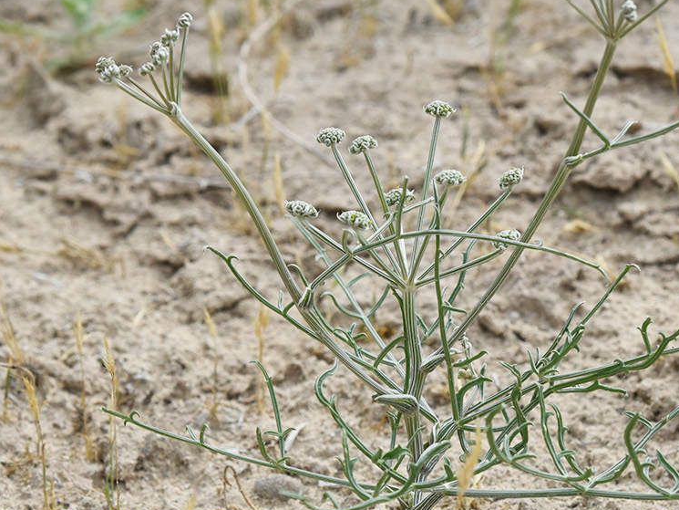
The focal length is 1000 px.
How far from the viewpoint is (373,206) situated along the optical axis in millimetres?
3185

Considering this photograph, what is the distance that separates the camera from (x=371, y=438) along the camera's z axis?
7.56ft

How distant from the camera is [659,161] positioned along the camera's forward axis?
117 inches

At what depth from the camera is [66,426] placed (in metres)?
2.44

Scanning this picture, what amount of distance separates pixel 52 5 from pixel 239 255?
1787 millimetres

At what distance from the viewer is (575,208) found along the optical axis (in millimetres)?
2969

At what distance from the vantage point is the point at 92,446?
2.33 meters

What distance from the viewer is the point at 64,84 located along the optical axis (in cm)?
378

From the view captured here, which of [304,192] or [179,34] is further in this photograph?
[304,192]

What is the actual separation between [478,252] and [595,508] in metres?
0.96

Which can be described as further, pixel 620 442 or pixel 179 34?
pixel 620 442

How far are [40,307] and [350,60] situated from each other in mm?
1474

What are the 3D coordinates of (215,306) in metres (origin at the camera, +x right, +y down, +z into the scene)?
(-0.34, 0.14, 2.81)

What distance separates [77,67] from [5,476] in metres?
1.95

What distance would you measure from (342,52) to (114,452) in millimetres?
2055

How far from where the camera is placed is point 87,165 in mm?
3379

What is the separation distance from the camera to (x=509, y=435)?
1598mm

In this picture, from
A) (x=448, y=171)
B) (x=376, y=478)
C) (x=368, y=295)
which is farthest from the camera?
(x=368, y=295)

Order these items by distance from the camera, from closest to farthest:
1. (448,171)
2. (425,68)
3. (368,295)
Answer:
1. (448,171)
2. (368,295)
3. (425,68)

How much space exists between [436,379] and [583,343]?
0.41 metres

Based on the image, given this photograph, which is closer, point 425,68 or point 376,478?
point 376,478

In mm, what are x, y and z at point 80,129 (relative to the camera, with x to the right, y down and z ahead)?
(-864, -418, 3485)

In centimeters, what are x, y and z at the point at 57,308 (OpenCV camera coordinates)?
(-76, 15, 280)
